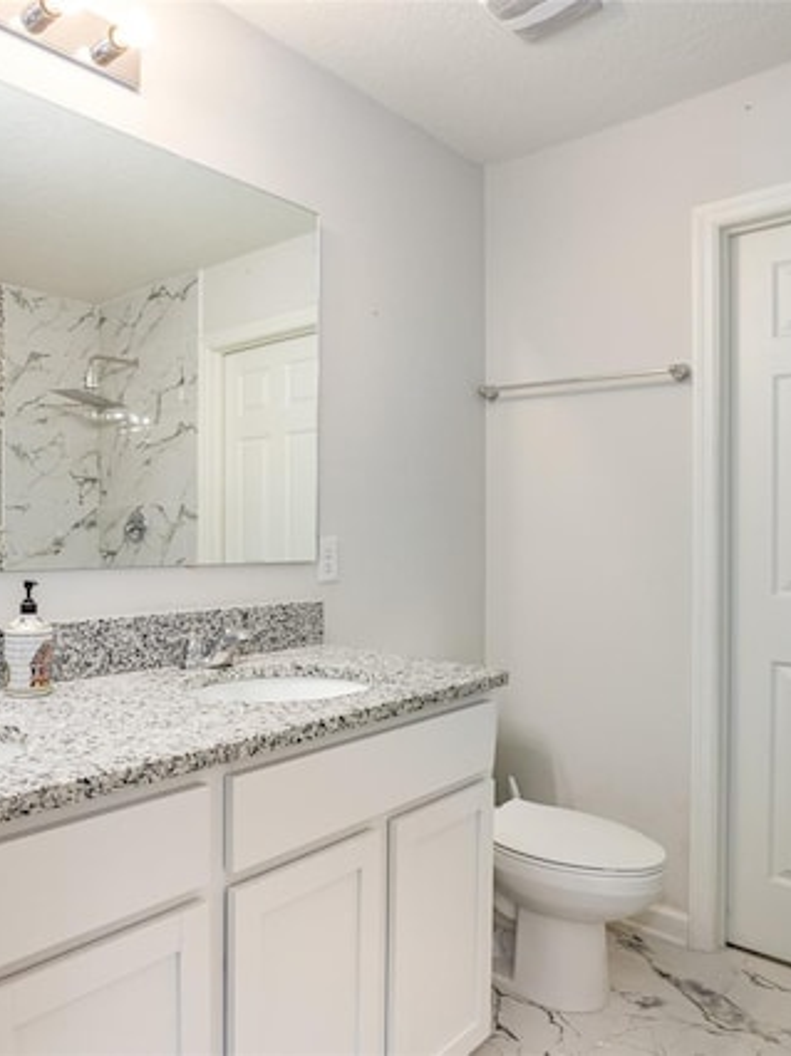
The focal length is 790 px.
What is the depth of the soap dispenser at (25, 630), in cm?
136.2
